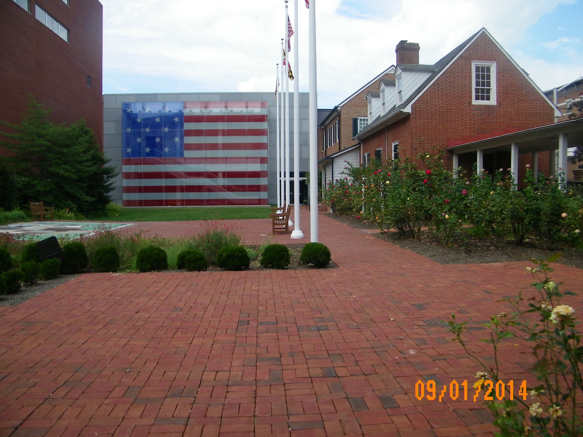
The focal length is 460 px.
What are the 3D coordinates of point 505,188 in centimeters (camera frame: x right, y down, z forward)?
(473, -66, 1022)

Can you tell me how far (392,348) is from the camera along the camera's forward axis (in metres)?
4.60

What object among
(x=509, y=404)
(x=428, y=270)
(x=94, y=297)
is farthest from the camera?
(x=428, y=270)

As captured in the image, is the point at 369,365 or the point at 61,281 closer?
the point at 369,365

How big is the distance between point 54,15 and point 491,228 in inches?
1208

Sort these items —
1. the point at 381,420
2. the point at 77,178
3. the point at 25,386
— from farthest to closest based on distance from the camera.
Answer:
the point at 77,178 > the point at 25,386 > the point at 381,420

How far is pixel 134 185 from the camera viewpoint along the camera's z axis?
41.2 meters

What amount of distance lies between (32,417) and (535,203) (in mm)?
9075

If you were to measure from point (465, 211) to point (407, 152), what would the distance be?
342 inches

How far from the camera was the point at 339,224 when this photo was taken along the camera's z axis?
18.7 metres

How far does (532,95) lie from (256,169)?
26283mm

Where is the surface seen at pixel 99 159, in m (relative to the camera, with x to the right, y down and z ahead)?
(-12.35, -3.79, 29.80)

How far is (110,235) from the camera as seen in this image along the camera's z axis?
9844 mm

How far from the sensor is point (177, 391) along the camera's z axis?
374cm

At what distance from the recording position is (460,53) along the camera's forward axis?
59.3 ft

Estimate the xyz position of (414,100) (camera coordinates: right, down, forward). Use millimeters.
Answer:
(4771, -4567, 17938)

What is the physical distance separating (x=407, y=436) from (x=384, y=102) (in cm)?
2195

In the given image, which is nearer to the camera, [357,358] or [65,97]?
[357,358]

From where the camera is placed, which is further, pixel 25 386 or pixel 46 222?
pixel 46 222

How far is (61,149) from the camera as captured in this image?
25953mm

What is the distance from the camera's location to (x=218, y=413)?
133 inches

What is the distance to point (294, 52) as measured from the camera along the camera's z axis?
1306 cm

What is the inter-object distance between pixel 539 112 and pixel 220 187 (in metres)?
27.9
